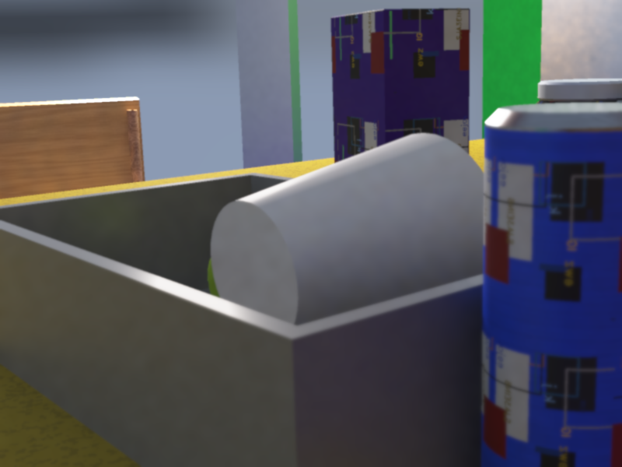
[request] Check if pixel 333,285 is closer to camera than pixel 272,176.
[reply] Yes.
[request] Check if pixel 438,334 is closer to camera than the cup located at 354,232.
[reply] Yes.
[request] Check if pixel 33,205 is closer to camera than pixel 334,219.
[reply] No.
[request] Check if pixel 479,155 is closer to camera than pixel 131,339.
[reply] No.
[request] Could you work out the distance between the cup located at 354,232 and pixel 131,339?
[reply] Around 3.9 in.
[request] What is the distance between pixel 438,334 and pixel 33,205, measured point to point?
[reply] Around 11.5 in.
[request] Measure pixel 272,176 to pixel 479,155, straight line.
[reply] Around 30.6 in.
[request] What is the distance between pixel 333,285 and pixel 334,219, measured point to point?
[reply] Around 1.0 in.
